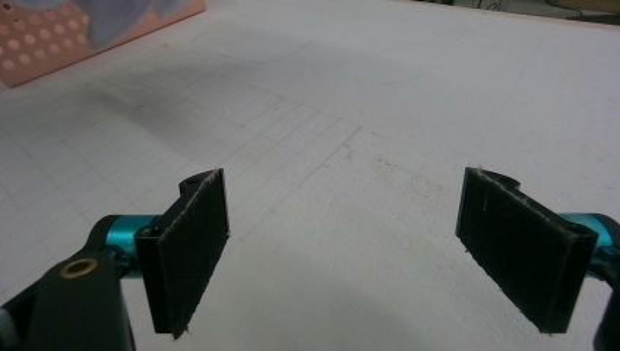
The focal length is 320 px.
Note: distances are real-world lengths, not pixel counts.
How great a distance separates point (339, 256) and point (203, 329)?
69 millimetres

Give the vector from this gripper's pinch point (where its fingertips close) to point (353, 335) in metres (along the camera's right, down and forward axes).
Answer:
(0.009, 0.060, 0.018)

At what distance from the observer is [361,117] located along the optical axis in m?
0.24

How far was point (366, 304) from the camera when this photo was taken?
5.48 inches

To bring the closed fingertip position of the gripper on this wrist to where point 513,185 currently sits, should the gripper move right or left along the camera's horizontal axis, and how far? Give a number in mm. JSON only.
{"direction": "right", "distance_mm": 44}

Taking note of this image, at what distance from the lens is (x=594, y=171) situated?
183 mm

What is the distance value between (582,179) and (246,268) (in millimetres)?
193

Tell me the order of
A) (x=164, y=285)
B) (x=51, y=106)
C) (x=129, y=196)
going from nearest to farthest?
(x=164, y=285) < (x=129, y=196) < (x=51, y=106)

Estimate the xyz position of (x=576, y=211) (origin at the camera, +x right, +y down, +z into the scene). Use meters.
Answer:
(0.140, 0.019, 0.165)

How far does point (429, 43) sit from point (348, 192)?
220 millimetres

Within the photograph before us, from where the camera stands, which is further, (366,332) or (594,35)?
(594,35)

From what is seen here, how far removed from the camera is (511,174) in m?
0.19

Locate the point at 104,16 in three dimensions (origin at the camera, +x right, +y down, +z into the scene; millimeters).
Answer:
(-246, -190, 378)

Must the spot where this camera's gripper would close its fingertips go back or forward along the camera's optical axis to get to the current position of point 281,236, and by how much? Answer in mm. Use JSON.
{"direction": "forward", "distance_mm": 57}

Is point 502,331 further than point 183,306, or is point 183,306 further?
point 502,331

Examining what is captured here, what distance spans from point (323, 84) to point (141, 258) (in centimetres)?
24.1

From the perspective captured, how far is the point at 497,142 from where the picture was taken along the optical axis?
207mm

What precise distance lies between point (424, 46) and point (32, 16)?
40.8 centimetres

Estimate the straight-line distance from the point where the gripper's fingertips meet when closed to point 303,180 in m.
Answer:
0.09

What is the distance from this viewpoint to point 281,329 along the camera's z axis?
0.442ft

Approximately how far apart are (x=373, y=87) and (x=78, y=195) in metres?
0.23

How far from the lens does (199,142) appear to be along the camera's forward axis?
0.23 metres

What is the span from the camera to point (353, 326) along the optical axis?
0.437 feet

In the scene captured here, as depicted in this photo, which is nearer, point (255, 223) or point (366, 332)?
point (366, 332)

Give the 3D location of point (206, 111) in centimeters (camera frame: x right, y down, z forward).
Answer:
(-8.5, -5.3, 26.4)

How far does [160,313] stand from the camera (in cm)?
6.7

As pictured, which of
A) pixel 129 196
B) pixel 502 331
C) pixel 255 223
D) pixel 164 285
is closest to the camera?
pixel 164 285
